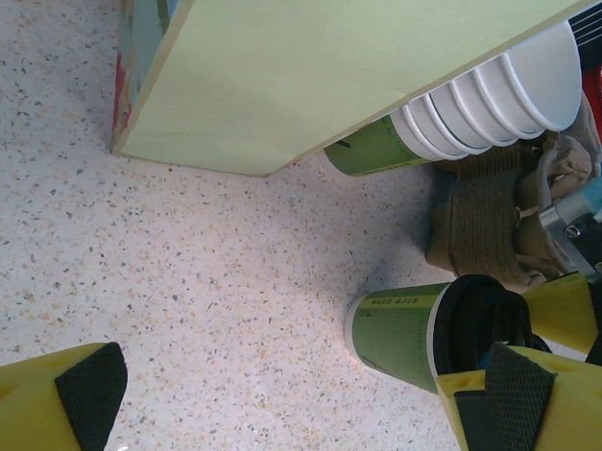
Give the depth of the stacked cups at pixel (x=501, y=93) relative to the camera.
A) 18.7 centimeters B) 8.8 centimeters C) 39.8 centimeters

A

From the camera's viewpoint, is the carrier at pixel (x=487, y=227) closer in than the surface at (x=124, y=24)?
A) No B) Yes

A

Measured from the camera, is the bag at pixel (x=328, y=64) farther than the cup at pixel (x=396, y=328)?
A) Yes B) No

B

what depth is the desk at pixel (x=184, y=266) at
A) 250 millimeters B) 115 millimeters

A

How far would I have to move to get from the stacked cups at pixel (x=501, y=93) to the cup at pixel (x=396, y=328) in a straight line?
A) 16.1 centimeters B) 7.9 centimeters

A

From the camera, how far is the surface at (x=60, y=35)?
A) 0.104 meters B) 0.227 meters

B

